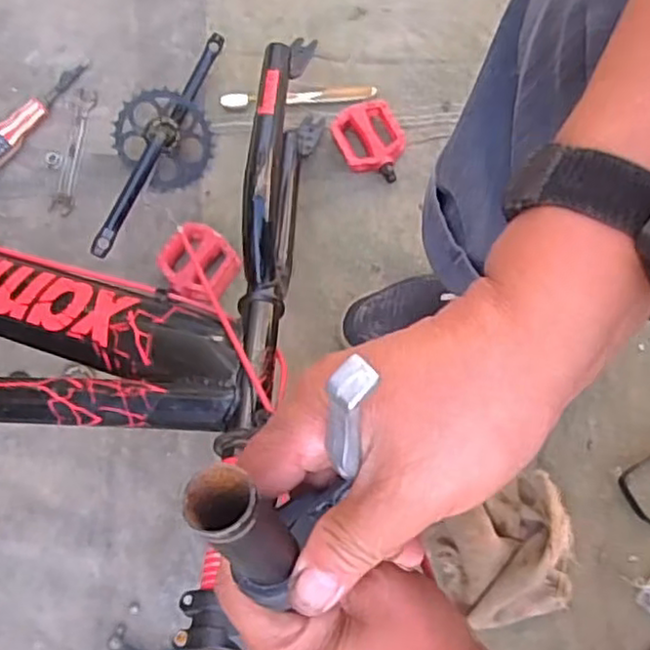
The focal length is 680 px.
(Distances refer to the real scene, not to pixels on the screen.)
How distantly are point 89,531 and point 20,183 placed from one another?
402 millimetres

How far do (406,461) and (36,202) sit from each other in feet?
2.307

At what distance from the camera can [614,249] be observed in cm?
20.9

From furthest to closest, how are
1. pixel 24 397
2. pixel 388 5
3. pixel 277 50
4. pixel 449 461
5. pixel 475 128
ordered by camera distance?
pixel 388 5 → pixel 277 50 → pixel 24 397 → pixel 475 128 → pixel 449 461

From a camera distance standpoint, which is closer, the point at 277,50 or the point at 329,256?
the point at 277,50

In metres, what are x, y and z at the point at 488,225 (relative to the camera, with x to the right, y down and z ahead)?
(0.114, -0.068, 0.476)

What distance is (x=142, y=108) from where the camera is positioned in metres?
0.774

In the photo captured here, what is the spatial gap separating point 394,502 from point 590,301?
3.45 inches

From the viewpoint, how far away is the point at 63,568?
66.6 centimetres

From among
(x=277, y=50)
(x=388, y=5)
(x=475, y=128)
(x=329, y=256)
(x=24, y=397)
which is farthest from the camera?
(x=388, y=5)

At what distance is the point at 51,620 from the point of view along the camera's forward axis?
65.3cm

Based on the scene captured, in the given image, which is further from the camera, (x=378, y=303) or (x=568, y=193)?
(x=378, y=303)

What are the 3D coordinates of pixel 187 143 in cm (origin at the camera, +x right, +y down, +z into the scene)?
(-15.7, -20.7, 79.5)

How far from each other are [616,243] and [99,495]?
1.990ft

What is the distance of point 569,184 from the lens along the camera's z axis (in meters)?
0.214

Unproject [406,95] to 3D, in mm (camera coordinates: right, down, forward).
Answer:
(96, -269, 814)

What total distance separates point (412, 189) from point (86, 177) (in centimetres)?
37.8

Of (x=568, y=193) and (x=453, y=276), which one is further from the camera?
(x=453, y=276)

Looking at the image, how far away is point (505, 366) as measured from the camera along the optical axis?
0.209 meters

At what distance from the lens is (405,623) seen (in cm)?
26.5

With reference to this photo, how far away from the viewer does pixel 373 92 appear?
2.670ft

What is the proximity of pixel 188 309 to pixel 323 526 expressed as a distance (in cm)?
36.5

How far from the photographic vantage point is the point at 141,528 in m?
0.677
